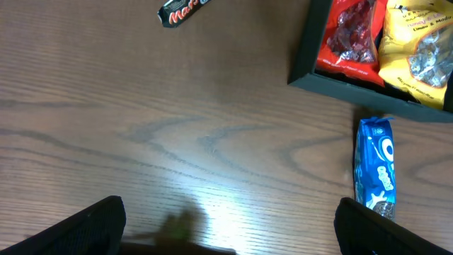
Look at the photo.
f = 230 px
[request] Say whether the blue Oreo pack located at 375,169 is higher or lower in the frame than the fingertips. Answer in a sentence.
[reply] In the frame, the blue Oreo pack located at 375,169 appears higher than the fingertips.
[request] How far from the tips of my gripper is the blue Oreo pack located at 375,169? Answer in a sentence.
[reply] The Euclidean distance from the gripper fingertips to the blue Oreo pack located at 375,169 is 28.1 cm.
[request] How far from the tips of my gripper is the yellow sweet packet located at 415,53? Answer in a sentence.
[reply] The Euclidean distance from the gripper fingertips to the yellow sweet packet located at 415,53 is 32.1 cm.
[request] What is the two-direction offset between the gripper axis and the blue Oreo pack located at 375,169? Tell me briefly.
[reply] Move the gripper 19.3 cm right and 10.8 cm down.
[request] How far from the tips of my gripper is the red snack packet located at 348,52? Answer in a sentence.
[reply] The Euclidean distance from the gripper fingertips to the red snack packet located at 348,52 is 27.6 cm.
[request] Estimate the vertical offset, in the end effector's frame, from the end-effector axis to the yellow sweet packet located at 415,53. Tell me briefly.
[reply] Shift 3.1 cm up.
